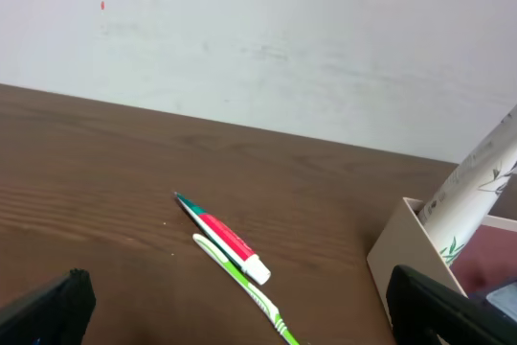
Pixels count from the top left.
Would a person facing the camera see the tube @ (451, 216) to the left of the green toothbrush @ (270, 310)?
yes
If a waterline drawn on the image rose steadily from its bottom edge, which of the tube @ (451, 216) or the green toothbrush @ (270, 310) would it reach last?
the tube
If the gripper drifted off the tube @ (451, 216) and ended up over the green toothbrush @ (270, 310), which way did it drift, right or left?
left
